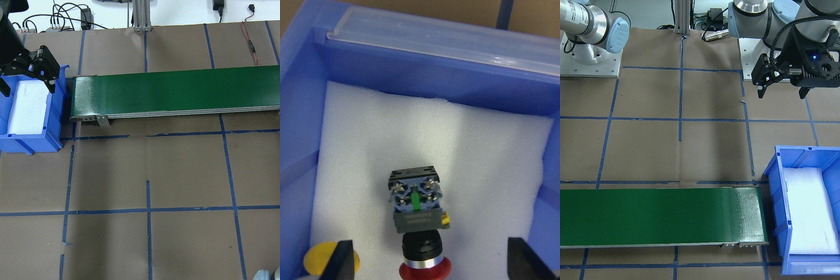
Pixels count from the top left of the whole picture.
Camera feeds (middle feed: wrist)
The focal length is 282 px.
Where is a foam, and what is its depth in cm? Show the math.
Position in the image: (468, 158)
Edge pixels: (316, 182), (531, 218)
Size in pixels = √((531 - 316)² + (218 - 182)²) = 218 px
Actual size ≈ 16.9 cm
Depth = focal length × actual size / size in pixels = 282 × 16.9 / 218 = 21.9 cm
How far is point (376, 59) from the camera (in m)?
0.17
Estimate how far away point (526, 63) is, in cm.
17.2
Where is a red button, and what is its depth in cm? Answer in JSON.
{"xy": [418, 233], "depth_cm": 19.1}
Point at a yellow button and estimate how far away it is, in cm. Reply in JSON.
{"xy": [320, 257], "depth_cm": 19.3}
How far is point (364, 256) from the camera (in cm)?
22.4
